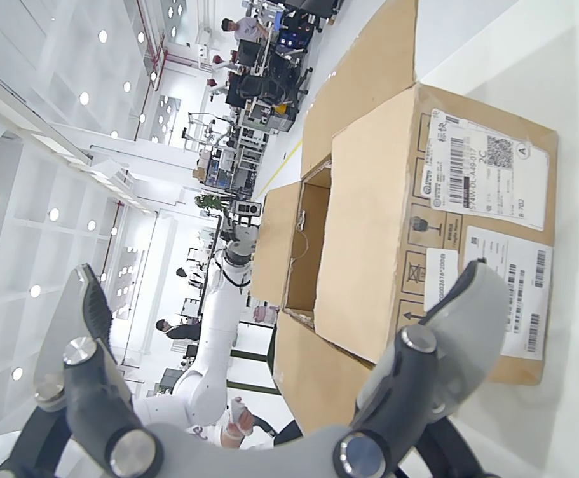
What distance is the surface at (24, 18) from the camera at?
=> about 3.63 m
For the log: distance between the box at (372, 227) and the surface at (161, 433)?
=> about 0.24 m
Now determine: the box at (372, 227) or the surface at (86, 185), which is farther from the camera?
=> the surface at (86, 185)
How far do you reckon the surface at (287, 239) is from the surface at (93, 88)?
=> about 6.77 m
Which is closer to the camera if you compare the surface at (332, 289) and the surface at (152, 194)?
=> the surface at (332, 289)
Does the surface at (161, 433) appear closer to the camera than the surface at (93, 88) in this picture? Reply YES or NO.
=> YES
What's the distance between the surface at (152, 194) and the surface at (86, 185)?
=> about 1.47 m
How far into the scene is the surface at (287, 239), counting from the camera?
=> about 0.55 m
